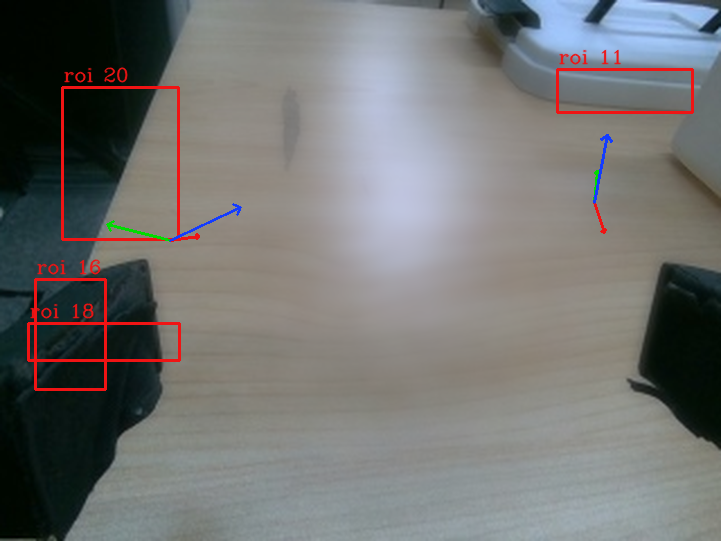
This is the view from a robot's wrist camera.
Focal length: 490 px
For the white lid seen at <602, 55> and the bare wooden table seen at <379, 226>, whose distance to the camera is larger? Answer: the white lid
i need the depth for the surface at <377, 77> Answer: 320 mm
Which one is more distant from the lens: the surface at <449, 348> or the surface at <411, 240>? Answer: the surface at <411, 240>
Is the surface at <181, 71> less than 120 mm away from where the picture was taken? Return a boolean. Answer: false
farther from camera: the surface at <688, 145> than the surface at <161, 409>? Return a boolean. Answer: true
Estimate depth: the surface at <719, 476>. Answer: 136 mm
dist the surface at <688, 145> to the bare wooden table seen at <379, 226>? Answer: 185 mm
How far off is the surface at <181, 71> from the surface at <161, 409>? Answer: 235 mm
